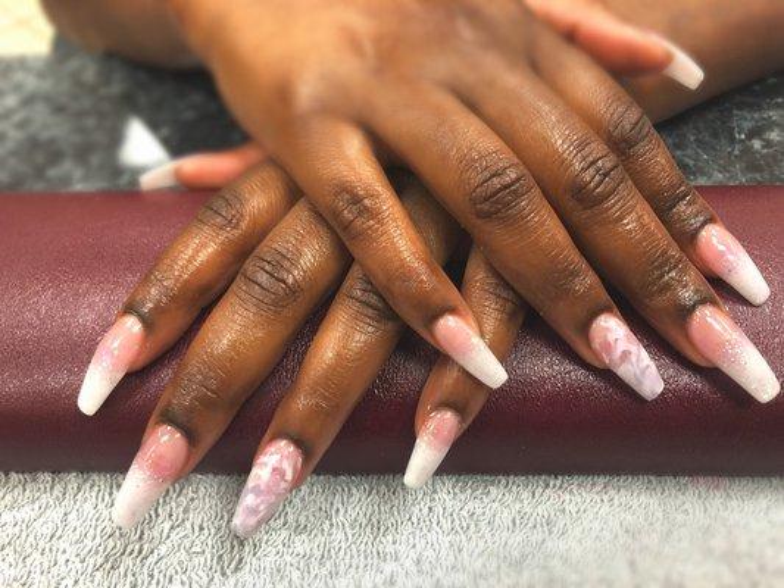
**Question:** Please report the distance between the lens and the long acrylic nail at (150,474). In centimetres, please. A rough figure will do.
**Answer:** Around 27 cm

